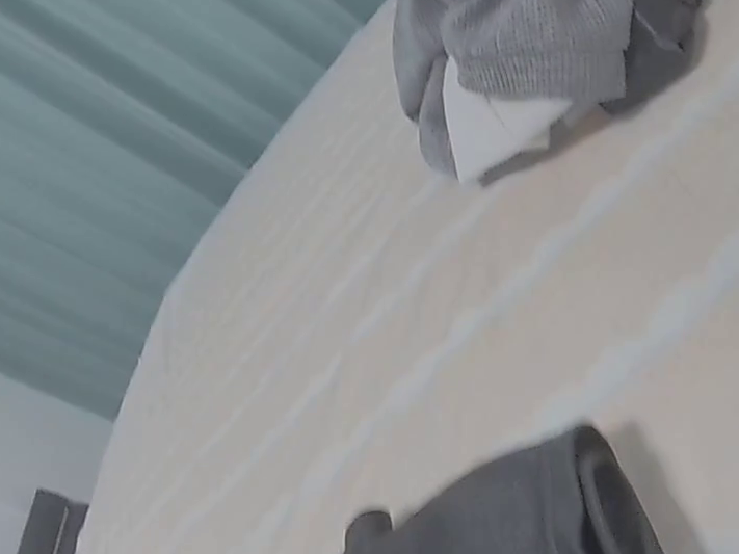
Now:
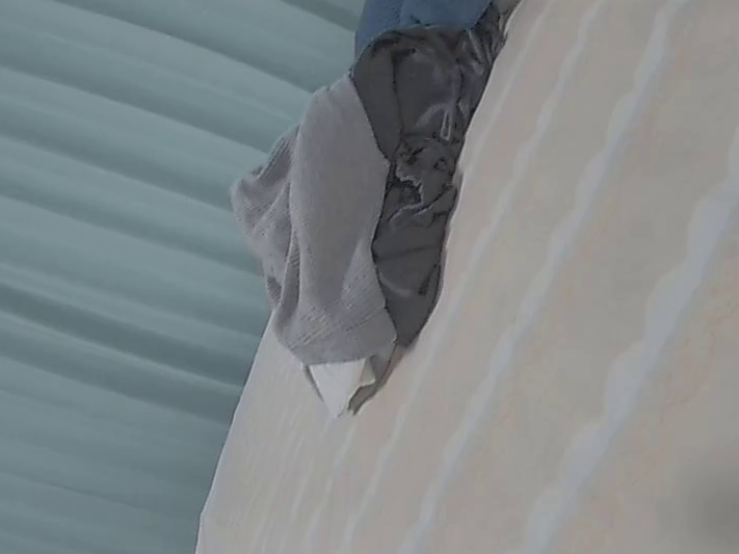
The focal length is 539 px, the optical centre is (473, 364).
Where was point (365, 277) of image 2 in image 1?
out of view
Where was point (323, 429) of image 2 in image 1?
[413, 201]
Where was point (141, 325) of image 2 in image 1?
[161, 75]
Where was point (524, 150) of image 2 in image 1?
out of view
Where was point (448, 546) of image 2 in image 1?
[723, 372]
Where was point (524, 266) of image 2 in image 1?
out of view
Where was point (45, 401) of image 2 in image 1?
[34, 134]
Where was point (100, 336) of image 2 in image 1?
[113, 76]
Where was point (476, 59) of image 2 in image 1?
out of view
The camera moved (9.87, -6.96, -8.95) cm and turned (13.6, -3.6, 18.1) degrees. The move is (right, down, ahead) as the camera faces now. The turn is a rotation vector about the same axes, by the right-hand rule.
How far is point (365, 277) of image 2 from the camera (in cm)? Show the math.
Match in image 1: out of view, so can't triangulate
Depth by eye ≈ 32.5 cm
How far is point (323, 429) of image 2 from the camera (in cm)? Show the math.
Match in image 1: (413, 201)
Lens distortion: small
Without the rotation = (413, 201) rotated by (-13.6, 3.6, -18.1) degrees = (422, 352)
Parallax in x = 422 − 323 = 99 px
Pixels from centre = 422 − 473 = -51 px
Depth = (focal length × move right − pixels from centre × move ahead) ÷ parallax = (539 × 9.87 − (-51) × (-8.95)) ÷ 99 = (5319.93 − 456.45) ÷ 99 = 4863.48 ÷ 99 = 49.1 cm
